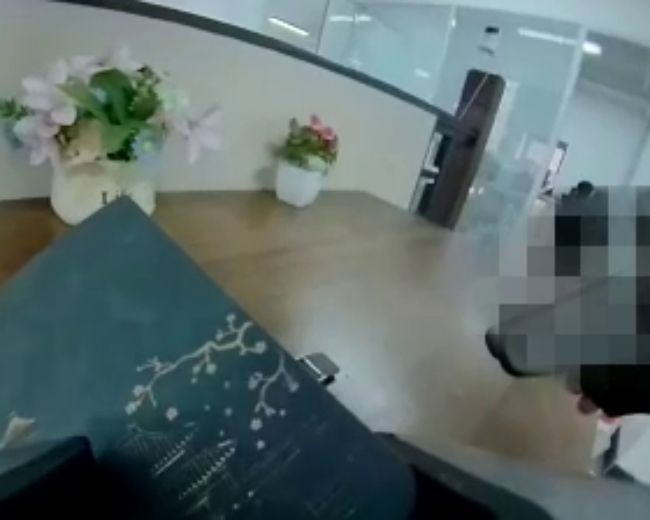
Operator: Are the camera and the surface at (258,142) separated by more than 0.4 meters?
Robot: Yes
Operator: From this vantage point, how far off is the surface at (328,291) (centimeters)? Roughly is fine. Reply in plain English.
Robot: In this image, the depth of the surface at (328,291) is roughly 36 centimeters.
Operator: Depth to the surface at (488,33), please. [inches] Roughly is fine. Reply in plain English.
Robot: The surface at (488,33) appears at a camera distance of 53 inches.
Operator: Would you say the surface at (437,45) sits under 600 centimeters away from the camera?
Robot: Yes
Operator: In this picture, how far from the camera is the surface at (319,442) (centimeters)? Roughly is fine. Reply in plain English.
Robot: The distance between the lens and the surface at (319,442) is 9 centimeters.
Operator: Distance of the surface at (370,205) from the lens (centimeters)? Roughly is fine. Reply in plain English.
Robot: The estimated depth of the surface at (370,205) from the camera is 77 centimeters.
